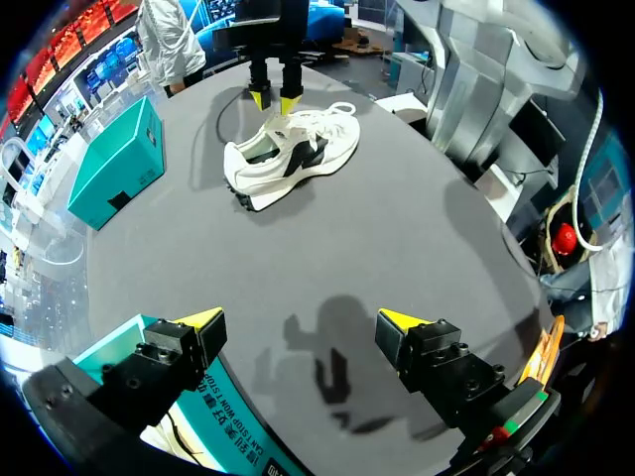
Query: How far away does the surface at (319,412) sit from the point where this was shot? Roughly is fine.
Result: 0.22 metres
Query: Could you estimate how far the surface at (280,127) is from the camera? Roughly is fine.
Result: 0.31 metres
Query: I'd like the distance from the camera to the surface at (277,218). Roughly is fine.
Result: 0.36 metres
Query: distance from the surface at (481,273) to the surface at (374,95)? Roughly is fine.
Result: 2.27 metres
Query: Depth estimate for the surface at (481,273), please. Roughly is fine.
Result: 0.29 metres
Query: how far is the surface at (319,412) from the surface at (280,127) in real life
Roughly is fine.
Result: 0.44 metres
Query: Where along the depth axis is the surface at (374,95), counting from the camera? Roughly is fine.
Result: 1.84 metres
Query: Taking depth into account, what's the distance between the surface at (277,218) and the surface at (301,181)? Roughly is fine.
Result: 0.09 metres
